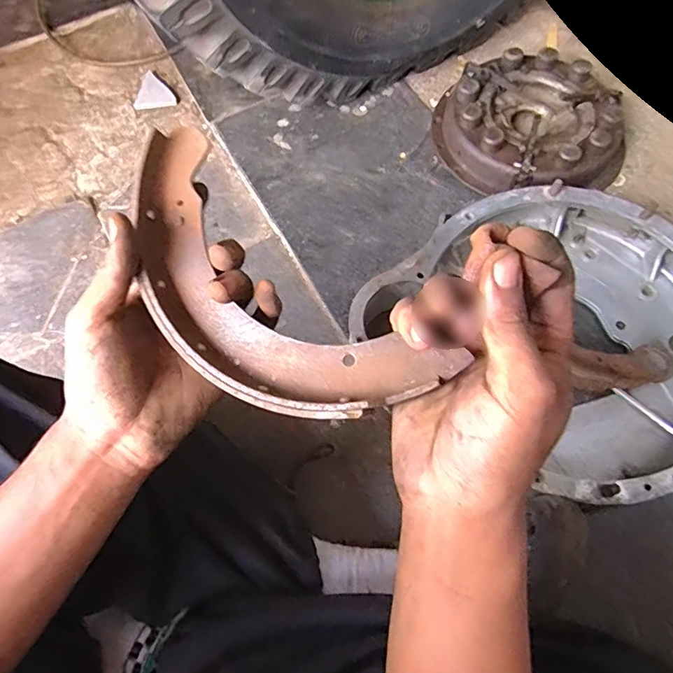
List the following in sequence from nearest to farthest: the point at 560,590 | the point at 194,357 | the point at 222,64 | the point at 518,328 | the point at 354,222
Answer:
the point at 518,328
the point at 194,357
the point at 560,590
the point at 222,64
the point at 354,222

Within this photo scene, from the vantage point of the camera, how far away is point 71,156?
0.759 metres

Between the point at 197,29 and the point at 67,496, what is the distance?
1.599 ft

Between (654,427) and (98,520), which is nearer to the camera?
(98,520)

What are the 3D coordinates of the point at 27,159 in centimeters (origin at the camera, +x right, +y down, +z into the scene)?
(-46.8, -26.7, 76.2)

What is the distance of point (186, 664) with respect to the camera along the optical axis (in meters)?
0.357

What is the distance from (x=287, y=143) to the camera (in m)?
0.722

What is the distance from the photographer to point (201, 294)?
30.0cm

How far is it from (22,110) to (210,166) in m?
0.346

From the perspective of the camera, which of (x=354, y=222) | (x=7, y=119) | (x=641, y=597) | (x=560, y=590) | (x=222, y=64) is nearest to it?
(x=560, y=590)

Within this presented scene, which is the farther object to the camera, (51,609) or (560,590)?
(560,590)

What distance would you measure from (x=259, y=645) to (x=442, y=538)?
19.7 cm

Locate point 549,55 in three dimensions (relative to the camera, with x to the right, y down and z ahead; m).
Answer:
(0.299, -0.394, 0.705)

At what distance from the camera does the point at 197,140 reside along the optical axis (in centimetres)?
31.0

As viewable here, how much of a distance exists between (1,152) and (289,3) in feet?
1.685

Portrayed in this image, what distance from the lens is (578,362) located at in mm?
540

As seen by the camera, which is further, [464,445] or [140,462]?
[140,462]

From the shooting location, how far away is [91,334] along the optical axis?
0.274 metres

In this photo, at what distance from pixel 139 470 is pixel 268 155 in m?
0.541

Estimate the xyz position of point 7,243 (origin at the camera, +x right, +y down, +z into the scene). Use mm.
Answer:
(-453, -129, 692)

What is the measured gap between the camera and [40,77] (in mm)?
820

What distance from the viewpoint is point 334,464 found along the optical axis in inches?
21.78

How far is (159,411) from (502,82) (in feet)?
2.184
